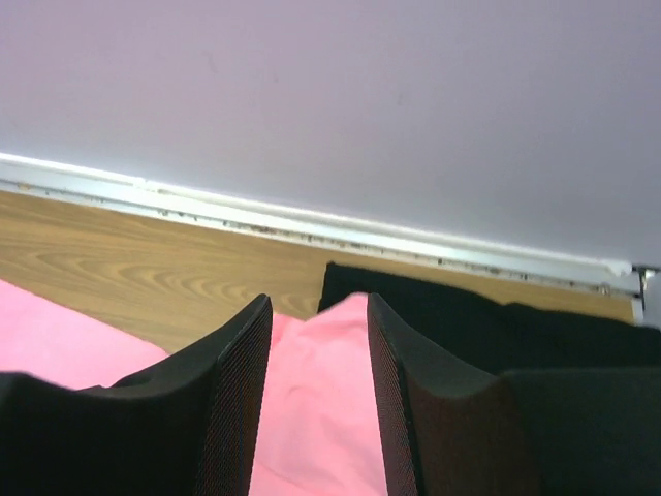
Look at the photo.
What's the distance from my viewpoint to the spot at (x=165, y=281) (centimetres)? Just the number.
40.2

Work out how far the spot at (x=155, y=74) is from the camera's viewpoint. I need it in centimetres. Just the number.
30.7

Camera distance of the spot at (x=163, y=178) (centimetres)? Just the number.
45.4

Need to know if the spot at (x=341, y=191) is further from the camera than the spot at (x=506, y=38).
yes

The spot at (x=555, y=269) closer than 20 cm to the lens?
no

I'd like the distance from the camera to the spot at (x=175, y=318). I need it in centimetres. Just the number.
38.7

